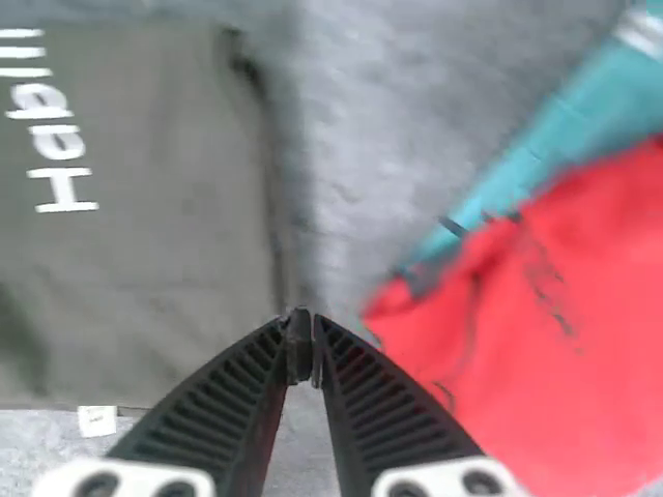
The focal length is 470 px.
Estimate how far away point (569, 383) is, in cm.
19.7
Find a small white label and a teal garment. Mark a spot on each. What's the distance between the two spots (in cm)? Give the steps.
Small white label: at (98, 420), depth ~ 25.4 cm
Teal garment: at (580, 115), depth ~ 17.5 cm
Offset across the image ~ 26.0 cm
Depth offset = 25.4 - 17.5 = 7.9 cm
Straight-line distance = sqrt(offset across the image**2 + depth offset**2) = sqrt(26.0**2 + 7.9**2) = 27.2 cm
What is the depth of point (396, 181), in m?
0.195
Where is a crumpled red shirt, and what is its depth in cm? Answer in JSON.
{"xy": [559, 343], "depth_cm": 19.2}
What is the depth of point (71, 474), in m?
0.070
